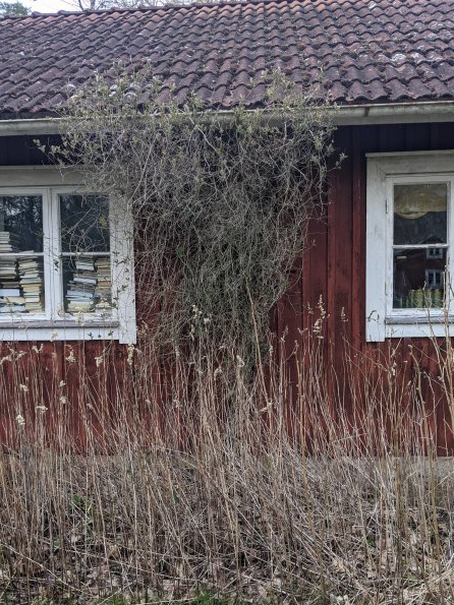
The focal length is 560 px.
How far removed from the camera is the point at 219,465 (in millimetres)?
3107

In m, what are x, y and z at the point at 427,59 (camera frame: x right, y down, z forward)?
(1.81, -2.19, 5.14)

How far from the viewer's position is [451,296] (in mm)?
4809

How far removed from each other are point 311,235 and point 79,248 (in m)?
2.11

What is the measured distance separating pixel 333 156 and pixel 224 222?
120cm

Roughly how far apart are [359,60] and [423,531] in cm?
428

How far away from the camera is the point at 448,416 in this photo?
4964 millimetres

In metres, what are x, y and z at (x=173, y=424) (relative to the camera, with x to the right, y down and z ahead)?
(-0.41, 0.93, 4.25)

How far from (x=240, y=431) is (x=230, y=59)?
3990 millimetres

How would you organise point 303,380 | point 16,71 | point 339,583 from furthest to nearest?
point 16,71, point 303,380, point 339,583

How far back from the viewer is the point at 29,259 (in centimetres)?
534

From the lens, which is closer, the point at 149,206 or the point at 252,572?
the point at 252,572

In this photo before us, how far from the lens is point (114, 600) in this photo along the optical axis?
2.92m

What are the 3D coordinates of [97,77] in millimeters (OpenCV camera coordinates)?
(-1077, -1863, 4725)

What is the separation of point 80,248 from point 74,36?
318 centimetres

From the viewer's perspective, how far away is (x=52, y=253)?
5.22m

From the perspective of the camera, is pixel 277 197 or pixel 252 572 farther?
pixel 277 197

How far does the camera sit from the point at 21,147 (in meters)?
5.19

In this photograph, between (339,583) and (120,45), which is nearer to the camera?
(339,583)

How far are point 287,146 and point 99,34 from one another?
362cm

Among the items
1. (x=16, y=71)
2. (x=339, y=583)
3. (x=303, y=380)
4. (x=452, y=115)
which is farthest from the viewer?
(x=16, y=71)

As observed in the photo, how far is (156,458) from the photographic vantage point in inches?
129

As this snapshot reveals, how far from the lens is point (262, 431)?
4181mm
